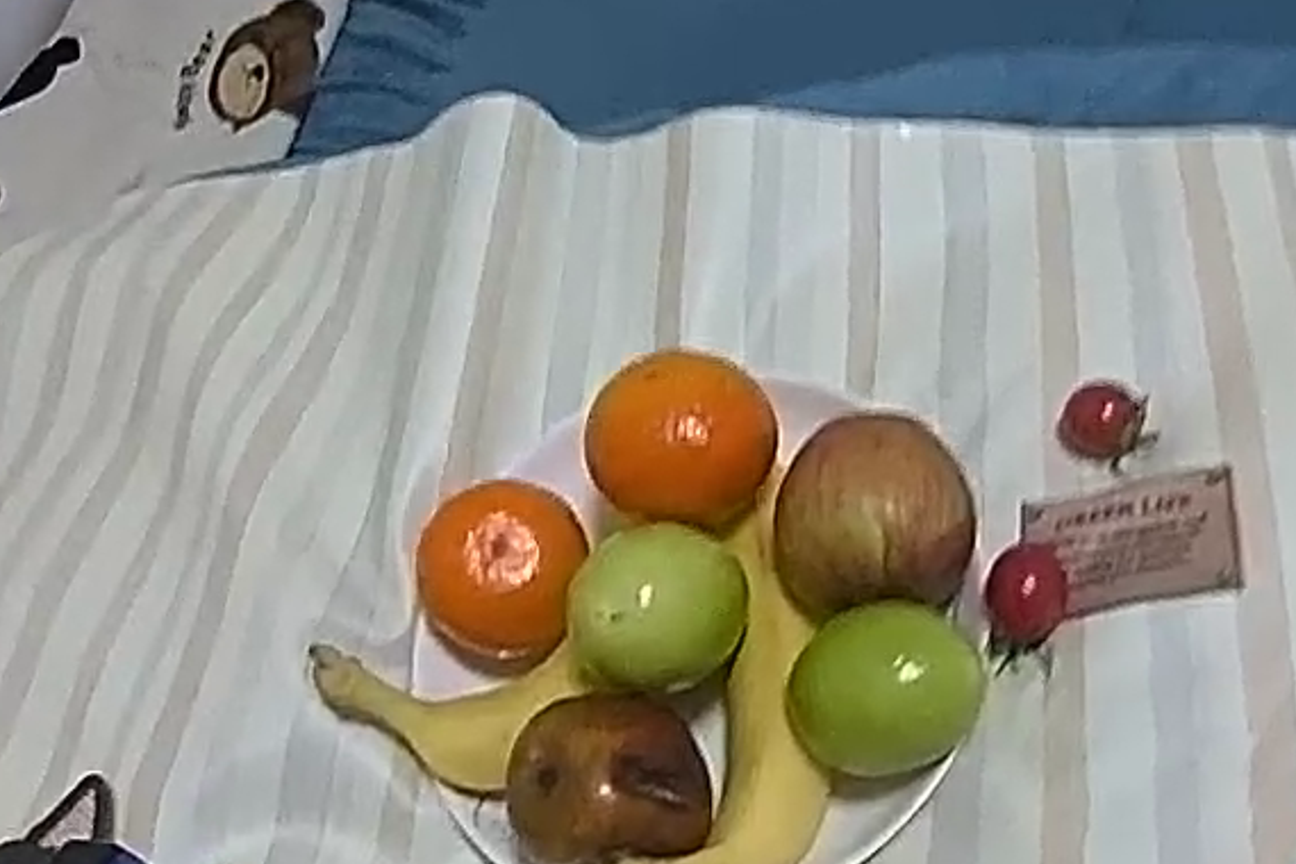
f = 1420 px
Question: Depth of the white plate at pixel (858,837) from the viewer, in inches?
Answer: The white plate at pixel (858,837) sits about 16.9 inches away.

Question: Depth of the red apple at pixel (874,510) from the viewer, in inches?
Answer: The red apple at pixel (874,510) sits about 17.0 inches away.

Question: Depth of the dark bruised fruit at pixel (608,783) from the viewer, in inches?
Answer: The dark bruised fruit at pixel (608,783) sits about 16.2 inches away.

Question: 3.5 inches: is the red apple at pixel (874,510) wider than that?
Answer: No.

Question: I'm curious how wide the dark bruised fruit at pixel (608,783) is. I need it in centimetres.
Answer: About 6.3 centimetres.

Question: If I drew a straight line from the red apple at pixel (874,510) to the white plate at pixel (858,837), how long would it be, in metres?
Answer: Roughly 0.103 metres in a straight line.

